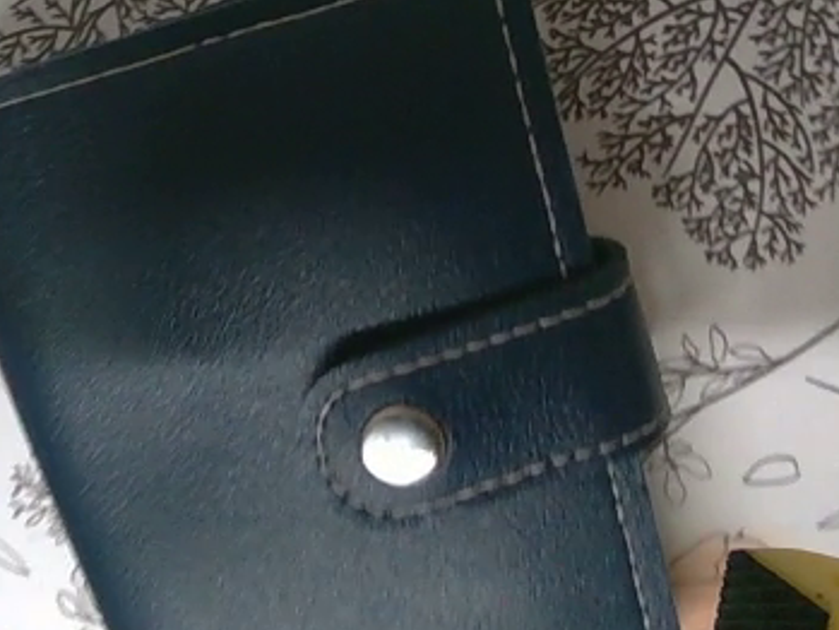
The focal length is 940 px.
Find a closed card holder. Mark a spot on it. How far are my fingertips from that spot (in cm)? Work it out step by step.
Where the fingertips would meet: pixel (353, 597), depth ≈ 9.3 cm
Closed card holder: pixel (284, 385), depth ≈ 11.0 cm
Forward = object depth - fingertip depth = 11.0 - 9.3 = 1.7 cm
Right of the fingertips ≈ -0.8 cm
Down from the fingertips ≈ -1.9 cm
Distance = √(forward² + right² + down²) = √(1.7² + (-0.8)² + (-1.9)²) = 2.7 cm
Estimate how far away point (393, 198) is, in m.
0.103
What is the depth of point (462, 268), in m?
0.104
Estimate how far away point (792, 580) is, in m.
0.080
